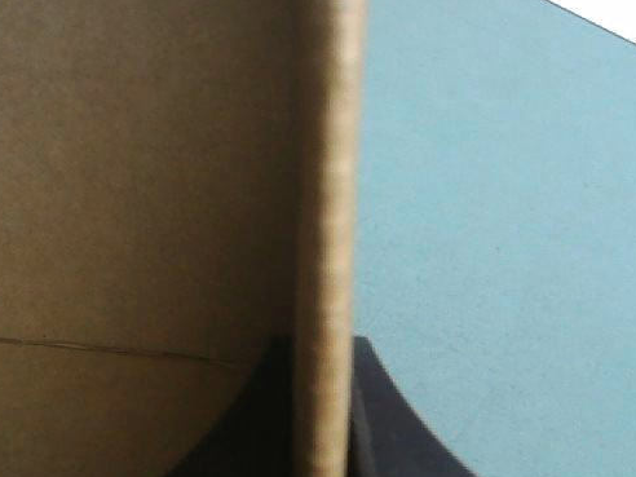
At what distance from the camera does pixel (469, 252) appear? 42.2 cm.
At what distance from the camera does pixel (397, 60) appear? 45.1 cm.
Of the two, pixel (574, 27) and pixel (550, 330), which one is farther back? Pixel (574, 27).
